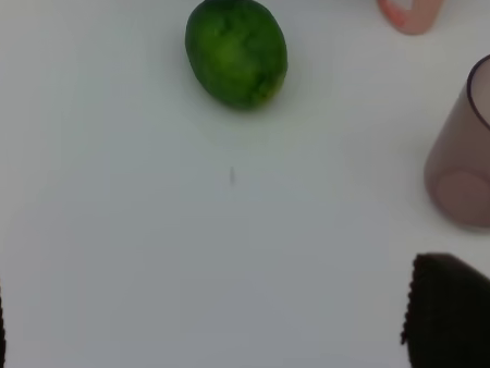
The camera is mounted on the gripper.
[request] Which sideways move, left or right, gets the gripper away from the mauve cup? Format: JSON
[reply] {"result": "left"}
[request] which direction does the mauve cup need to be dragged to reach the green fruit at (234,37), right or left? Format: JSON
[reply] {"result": "left"}
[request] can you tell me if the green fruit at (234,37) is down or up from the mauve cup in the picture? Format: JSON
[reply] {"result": "up"}
